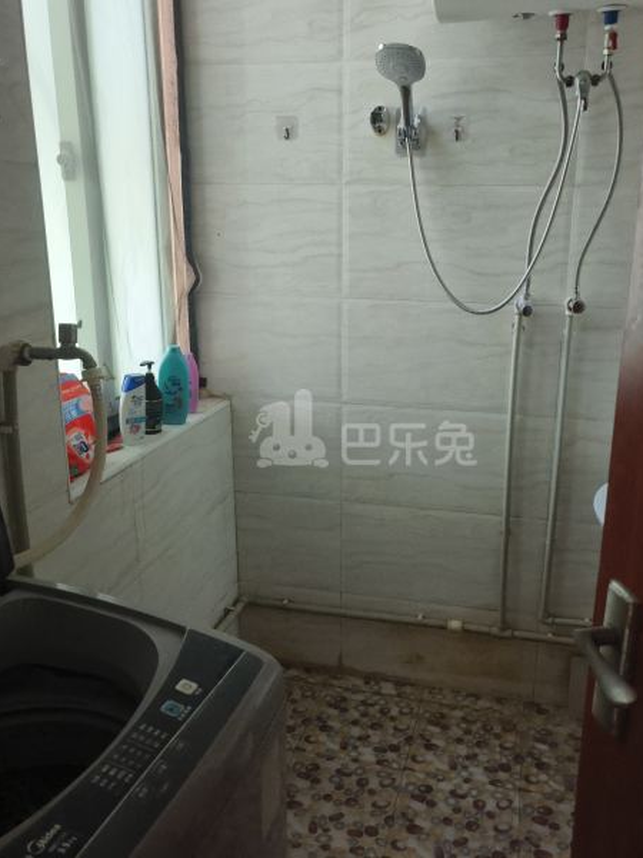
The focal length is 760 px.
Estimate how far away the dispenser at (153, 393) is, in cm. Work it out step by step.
Edges: (150, 361), (154, 434)
Actual size ≈ 18.7 cm
Size in the image = √((154 − 150)² + (434 − 361)²) = 73 px
Depth = focal length × actual size ÷ size in the image = 760 × 18.7 ÷ 73 = 194.7 cm
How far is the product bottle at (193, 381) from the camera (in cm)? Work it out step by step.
Edges: (190, 350), (195, 413)
Actual size ≈ 17.7 cm
Size in the image = √((195 − 190)² + (413 − 350)²) = 63 px
Depth = focal length × actual size ÷ size in the image = 760 × 17.7 ÷ 63 = 213.5 cm
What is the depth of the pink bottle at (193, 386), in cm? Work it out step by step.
Edges: (190, 350), (196, 412)
Actual size ≈ 17.6 cm
Size in the image = √((196 − 190)² + (412 − 350)²) = 62 px
Depth = focal length × actual size ÷ size in the image = 760 × 17.6 ÷ 62 = 215.7 cm
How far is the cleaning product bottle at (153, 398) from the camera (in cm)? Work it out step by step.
Edges: (150, 361), (154, 434)
Actual size ≈ 18.7 cm
Size in the image = √((154 − 150)² + (434 − 361)²) = 73 px
Depth = focal length × actual size ÷ size in the image = 760 × 18.7 ÷ 73 = 194.7 cm
